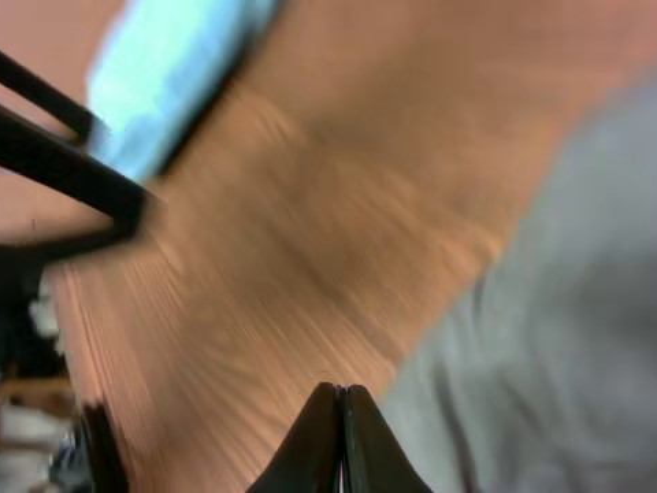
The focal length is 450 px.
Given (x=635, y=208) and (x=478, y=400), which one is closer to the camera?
(x=635, y=208)

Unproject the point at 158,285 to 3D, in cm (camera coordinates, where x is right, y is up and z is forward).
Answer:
(-16.1, -3.7, 42.5)

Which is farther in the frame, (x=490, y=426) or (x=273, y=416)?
(x=273, y=416)

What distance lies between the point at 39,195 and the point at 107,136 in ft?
1.352

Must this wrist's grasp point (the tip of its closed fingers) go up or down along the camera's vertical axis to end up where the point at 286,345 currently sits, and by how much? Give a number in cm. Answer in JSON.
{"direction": "down", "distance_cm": 2.9}

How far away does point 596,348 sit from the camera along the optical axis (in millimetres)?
162

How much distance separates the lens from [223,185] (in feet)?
1.195

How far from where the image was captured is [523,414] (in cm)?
17.7

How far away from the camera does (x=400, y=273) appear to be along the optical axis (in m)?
0.228

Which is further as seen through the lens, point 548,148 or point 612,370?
point 548,148

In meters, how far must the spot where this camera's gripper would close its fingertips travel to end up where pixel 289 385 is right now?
0.190

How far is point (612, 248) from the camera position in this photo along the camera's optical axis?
0.531ft

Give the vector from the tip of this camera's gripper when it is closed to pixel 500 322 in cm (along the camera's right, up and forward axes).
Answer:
(7.2, 0.2, 9.3)

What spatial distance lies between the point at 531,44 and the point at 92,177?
0.615 ft

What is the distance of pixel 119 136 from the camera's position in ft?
1.388

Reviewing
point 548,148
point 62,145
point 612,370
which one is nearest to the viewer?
point 62,145

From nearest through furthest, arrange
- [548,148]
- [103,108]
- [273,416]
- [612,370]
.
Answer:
[612,370] → [548,148] → [273,416] → [103,108]

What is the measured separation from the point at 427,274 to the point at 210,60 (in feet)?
0.869

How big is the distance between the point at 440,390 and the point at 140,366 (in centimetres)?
32.7

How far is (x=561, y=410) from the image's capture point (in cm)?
16.8

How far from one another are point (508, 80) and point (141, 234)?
0.564ft

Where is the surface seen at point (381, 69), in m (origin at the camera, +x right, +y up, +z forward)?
(0.031, 0.104, 0.258)

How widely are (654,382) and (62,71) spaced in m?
0.805

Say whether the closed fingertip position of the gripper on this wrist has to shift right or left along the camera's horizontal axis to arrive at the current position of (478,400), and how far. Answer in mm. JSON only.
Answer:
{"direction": "right", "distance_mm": 63}

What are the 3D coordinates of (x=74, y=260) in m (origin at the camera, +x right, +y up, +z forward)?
(-0.063, -0.004, 0.112)

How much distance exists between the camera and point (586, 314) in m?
0.166

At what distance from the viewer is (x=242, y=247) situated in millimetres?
332
